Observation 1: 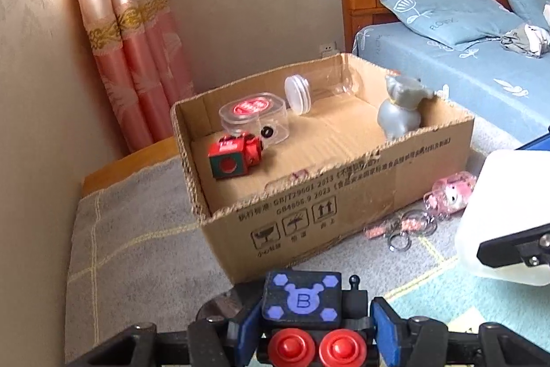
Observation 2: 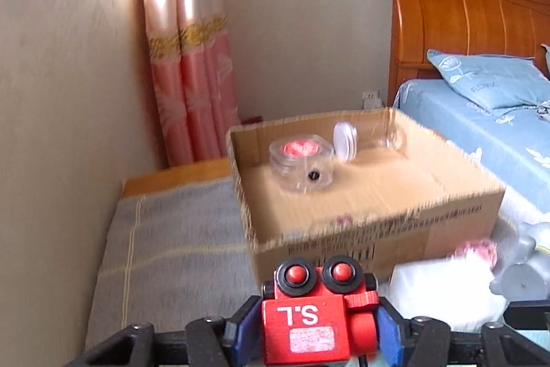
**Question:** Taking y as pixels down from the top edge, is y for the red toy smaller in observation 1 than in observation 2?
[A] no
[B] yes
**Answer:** [B] yes

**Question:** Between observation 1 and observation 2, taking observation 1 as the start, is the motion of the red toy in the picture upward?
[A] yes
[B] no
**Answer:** [B] no

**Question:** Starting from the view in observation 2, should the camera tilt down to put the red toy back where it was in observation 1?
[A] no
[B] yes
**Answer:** [B] yes

